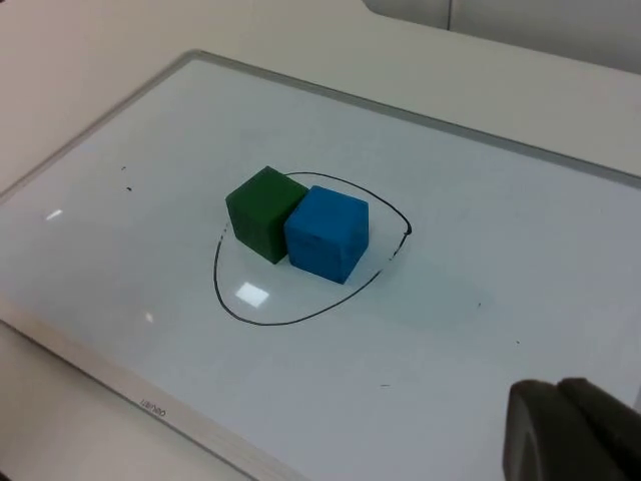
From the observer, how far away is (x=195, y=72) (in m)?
0.709

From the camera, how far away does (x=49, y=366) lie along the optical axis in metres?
0.453

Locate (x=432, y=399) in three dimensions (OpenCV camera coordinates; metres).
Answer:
(0.077, 0.096, 0.418)

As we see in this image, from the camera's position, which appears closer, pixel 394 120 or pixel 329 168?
pixel 329 168

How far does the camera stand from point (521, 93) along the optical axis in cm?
65.8

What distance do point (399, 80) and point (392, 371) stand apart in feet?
1.234

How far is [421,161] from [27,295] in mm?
365

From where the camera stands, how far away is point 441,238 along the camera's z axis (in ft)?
1.693

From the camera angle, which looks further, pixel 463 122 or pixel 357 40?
pixel 357 40

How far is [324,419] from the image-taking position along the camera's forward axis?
0.411 m

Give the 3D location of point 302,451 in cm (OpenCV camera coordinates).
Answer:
(-1.1, 12.6, 39.8)

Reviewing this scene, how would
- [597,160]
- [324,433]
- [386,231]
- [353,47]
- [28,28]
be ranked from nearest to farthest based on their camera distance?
[324,433] → [386,231] → [597,160] → [353,47] → [28,28]

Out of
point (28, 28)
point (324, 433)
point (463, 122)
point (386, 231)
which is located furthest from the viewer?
point (28, 28)

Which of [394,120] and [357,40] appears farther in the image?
[357,40]

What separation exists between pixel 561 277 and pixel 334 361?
19.4 centimetres

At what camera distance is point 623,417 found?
100mm

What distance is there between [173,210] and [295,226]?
148 millimetres

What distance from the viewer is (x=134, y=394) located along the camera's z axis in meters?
0.432

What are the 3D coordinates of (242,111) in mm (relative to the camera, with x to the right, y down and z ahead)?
(-82, -157, 654)

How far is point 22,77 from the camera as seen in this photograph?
0.712 m

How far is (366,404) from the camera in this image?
0.418 meters

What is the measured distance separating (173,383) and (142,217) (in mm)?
179

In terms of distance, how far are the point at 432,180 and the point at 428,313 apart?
0.153 metres
